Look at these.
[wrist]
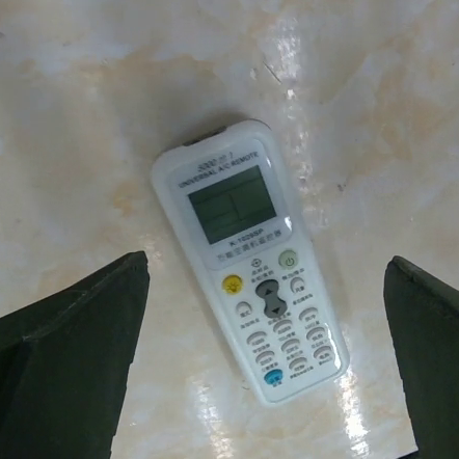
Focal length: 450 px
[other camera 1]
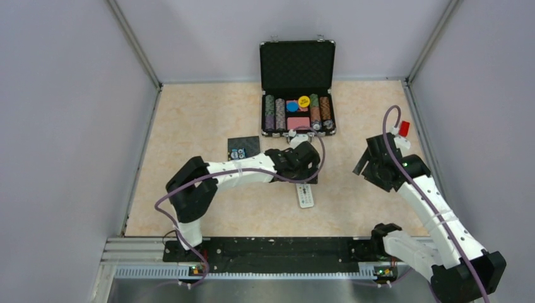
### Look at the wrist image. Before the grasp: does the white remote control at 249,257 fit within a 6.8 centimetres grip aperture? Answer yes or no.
Yes.

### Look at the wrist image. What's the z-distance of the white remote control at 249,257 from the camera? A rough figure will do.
18 centimetres.

